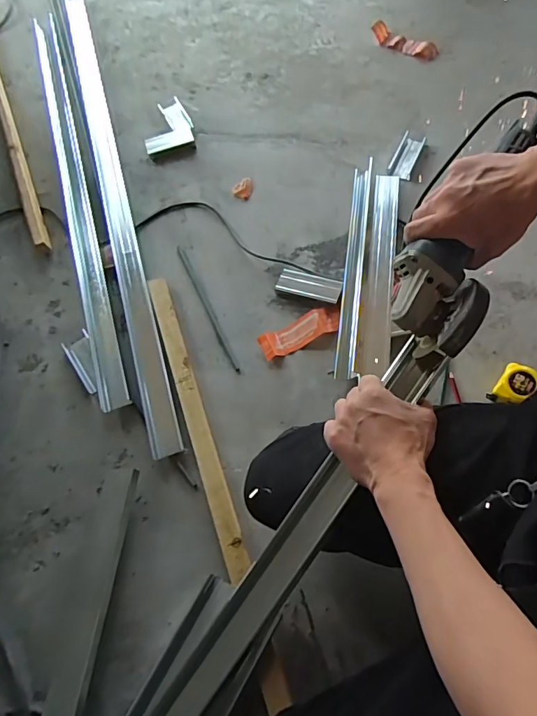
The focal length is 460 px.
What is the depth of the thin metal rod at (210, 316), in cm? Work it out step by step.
Endpoints: (179, 246), (238, 374)
Physical size ≈ 26.8 cm
Apparent size = √((238 − 179)² + (374 − 246)²) = 141 px
Depth = focal length × physical size / apparent size = 460 × 26.8 / 141 = 87.4 cm
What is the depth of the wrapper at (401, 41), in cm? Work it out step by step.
Endpoints: (371, 29), (437, 57)
Physical size ≈ 18.1 cm
Apparent size = √((437 − 371)² + (57 − 29)²) = 72 px
Depth = focal length × physical size / apparent size = 460 × 18.1 / 72 = 115.6 cm
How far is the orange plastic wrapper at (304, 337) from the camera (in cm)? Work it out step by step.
Endpoints: (261, 351), (340, 313)
Physical size ≈ 15.8 cm
Apparent size = √((340 − 261)² + (351 − 313)²) = 88 px
Depth = focal length × physical size / apparent size = 460 × 15.8 / 88 = 82.6 cm
